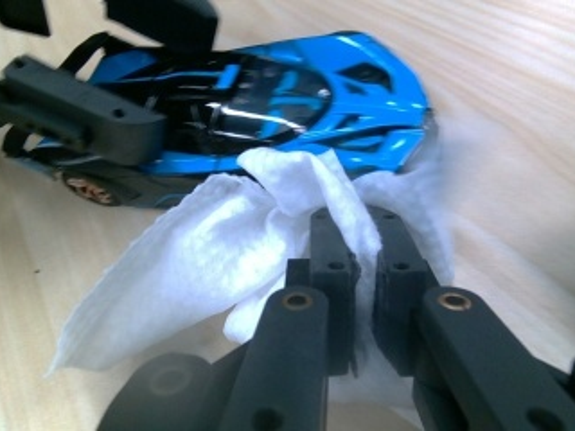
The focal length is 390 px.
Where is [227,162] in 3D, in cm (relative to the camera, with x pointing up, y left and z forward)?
(1.6, 1.8, 12.1)

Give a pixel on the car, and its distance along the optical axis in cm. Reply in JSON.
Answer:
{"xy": [297, 97], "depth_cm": 12.5}

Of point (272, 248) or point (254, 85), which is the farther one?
point (254, 85)

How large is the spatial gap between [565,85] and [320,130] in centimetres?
8.7

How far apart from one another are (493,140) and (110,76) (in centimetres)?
14.7

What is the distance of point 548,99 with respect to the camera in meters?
0.12

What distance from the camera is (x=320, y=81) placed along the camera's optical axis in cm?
12.7

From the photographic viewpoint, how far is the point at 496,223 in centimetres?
10.8

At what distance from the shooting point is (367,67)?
127 mm

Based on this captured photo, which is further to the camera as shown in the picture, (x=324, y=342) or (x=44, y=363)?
(x=44, y=363)

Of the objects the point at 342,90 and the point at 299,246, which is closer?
the point at 299,246

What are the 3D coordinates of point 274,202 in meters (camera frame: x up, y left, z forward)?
(0.003, 0.003, 0.096)

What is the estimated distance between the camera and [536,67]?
133mm

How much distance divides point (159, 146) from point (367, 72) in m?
0.07

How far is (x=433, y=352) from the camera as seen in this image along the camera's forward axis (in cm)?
5.1

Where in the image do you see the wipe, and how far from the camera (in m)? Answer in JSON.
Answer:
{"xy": [207, 241], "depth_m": 0.096}

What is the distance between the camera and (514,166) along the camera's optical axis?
0.378ft

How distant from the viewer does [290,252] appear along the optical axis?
9.5 centimetres

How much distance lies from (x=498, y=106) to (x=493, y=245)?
0.177 feet
